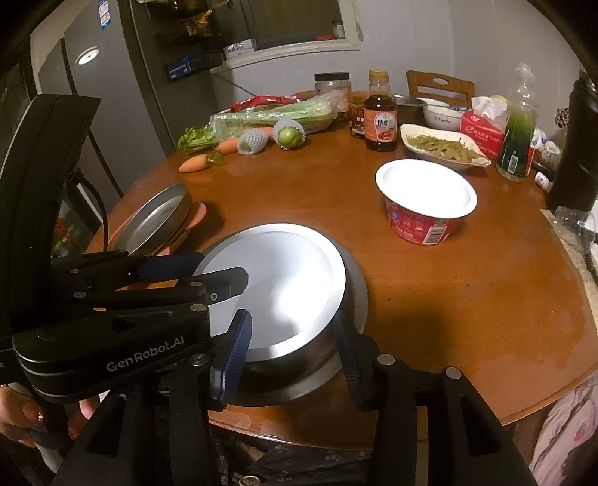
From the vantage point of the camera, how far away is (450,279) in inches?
7.10

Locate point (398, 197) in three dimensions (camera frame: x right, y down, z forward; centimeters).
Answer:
(9.4, -5.2, 19.0)

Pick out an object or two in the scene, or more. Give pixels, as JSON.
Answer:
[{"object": "grey refrigerator", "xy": [101, 74]}]

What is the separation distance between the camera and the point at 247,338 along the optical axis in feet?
0.350

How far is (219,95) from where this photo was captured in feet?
3.860

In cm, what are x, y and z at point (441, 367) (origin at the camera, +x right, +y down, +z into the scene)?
(10.9, 8.4, 13.3)

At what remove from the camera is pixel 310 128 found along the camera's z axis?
17.65 inches

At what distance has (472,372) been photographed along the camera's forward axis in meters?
0.121

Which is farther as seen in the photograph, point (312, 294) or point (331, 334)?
point (312, 294)

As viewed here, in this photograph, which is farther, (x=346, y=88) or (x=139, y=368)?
(x=346, y=88)

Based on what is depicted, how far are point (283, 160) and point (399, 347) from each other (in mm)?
358

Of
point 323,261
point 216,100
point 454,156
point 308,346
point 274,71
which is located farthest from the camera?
point 216,100

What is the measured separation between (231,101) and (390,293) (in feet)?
5.051

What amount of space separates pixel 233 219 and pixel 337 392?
0.780 ft

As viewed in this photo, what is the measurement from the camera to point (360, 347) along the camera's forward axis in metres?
0.086

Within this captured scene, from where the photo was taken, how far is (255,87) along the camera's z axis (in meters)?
1.150

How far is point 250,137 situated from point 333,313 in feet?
1.343

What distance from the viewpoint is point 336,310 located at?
123 mm
